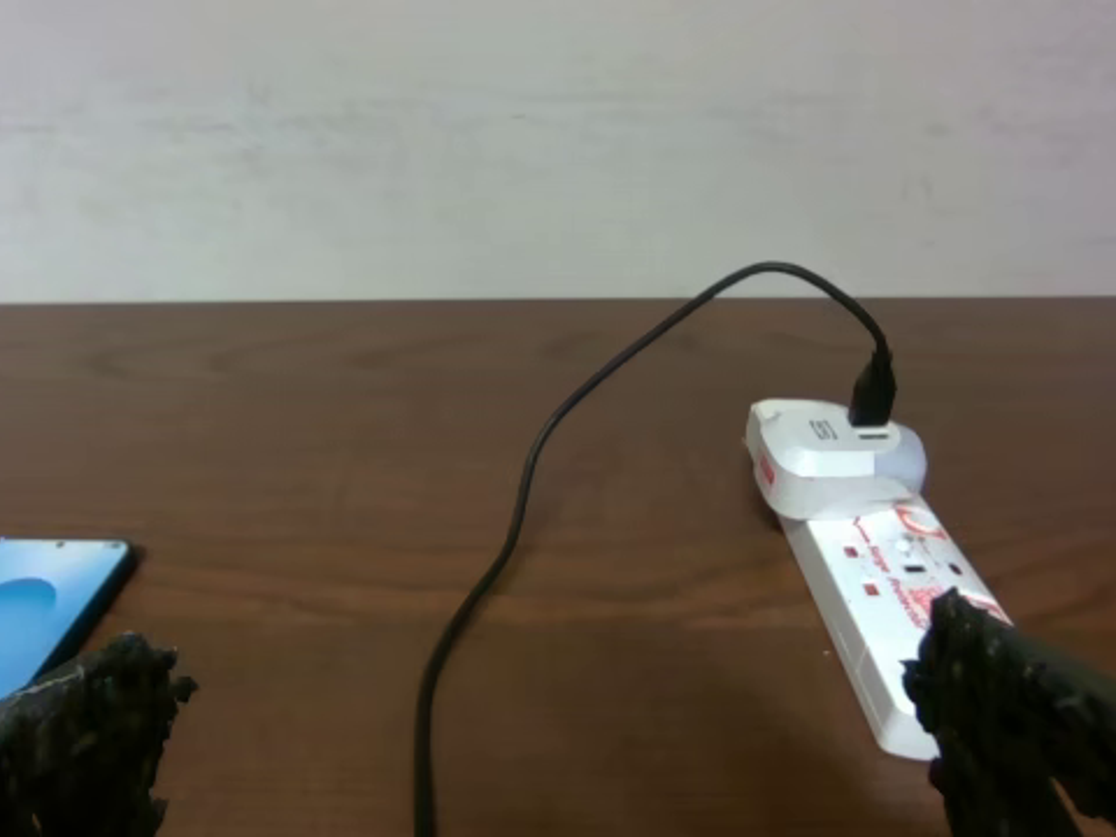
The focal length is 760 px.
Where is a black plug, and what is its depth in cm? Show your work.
Location: (875, 394)
Opposite edges: (865, 427), (884, 352)
Size in pixels = √((884 − 865)² + (427 − 352)²) = 77 px
Actual size ≈ 3.4 cm
Depth = focal length × actual size / size in pixels = 760 × 3.4 / 77 = 33.6 cm
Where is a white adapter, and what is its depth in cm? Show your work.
Location: (838, 473)
Opposite edges: (814, 594), (947, 532)
Size in pixels = √((947 − 814)² + (594 − 532)²) = 147 px
Actual size ≈ 6.4 cm
Depth = focal length × actual size / size in pixels = 760 × 6.4 / 147 = 33.1 cm
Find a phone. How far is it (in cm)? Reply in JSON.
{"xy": [10, 617], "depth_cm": 31.4}
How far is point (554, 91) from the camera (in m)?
0.53
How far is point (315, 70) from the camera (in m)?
0.53
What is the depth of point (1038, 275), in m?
0.59
